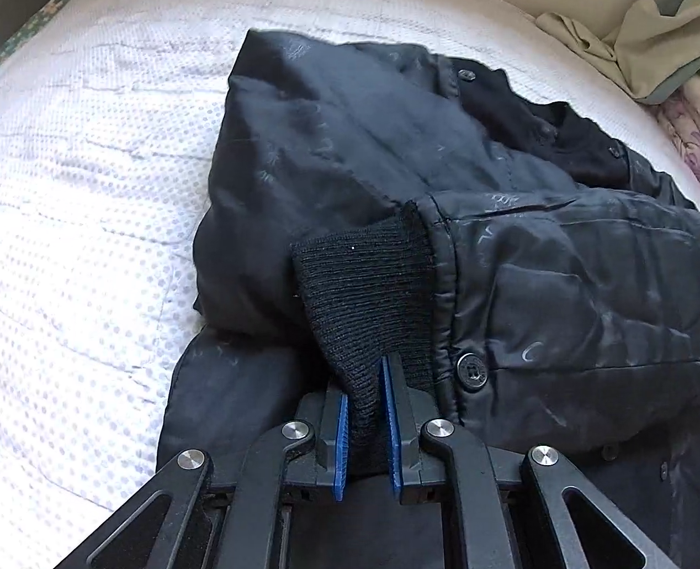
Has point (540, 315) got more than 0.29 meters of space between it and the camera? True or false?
False

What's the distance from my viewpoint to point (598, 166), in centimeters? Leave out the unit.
25.0

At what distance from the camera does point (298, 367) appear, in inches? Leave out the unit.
5.2

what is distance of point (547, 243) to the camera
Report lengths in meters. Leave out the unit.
0.127

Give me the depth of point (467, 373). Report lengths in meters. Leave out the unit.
0.117

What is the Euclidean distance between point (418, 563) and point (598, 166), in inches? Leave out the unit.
13.5

